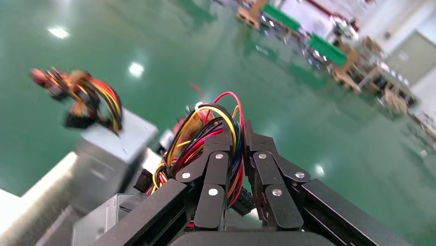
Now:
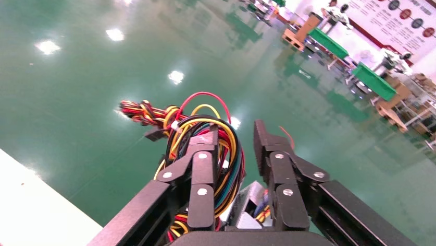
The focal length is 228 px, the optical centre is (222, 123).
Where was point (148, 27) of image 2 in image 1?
[94, 20]
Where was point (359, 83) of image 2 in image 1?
[314, 53]
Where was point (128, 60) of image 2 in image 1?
[78, 56]
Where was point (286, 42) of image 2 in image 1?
[241, 21]
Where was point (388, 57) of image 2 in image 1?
[337, 24]
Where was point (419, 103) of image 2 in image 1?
[368, 64]
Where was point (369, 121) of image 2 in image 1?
[327, 87]
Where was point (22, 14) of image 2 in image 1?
out of view
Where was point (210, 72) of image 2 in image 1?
[167, 59]
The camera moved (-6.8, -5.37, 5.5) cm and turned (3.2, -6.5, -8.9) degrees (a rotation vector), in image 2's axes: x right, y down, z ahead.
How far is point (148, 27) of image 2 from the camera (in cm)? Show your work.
Same point in image 1: (94, 20)
Lens distortion: small
With the camera's turn undone = (94, 20) rotated by (-3.2, 6.5, 8.9) degrees = (143, 24)
Disparity in x = 143 − 148 = -5 px, too small to triangulate
Depth ≈ 216.2 cm
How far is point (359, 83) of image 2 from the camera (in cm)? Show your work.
Same point in image 1: (314, 53)
Lens distortion: small
With the camera's turn undone = (314, 53) rotated by (-3.2, 6.5, 8.9) degrees = (353, 81)
Disparity in x = 353 − 359 = -6 px, too small to triangulate
Depth ≈ 461.7 cm
